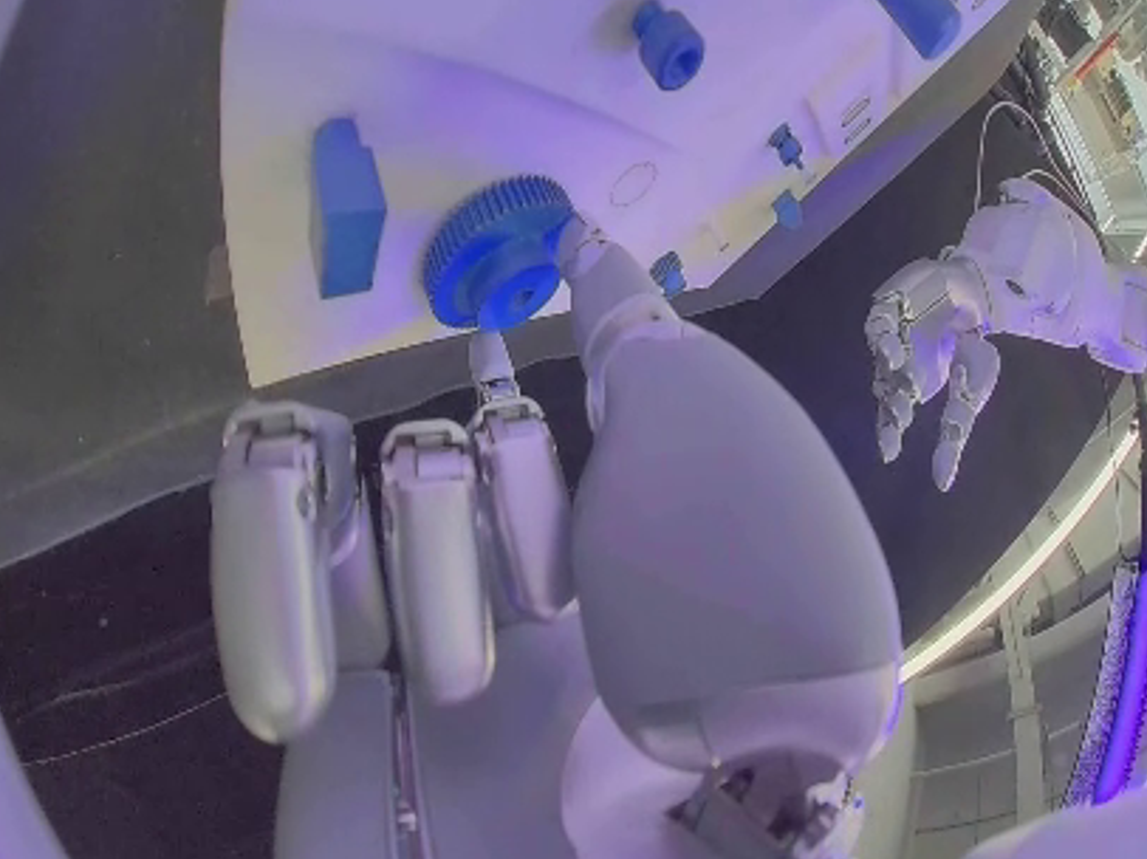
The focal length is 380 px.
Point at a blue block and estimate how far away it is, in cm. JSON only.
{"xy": [346, 185], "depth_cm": 6.0}
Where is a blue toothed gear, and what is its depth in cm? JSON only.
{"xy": [490, 264], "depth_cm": 12.0}
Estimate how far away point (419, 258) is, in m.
0.121
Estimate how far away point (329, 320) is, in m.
0.114
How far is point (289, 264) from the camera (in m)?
0.084
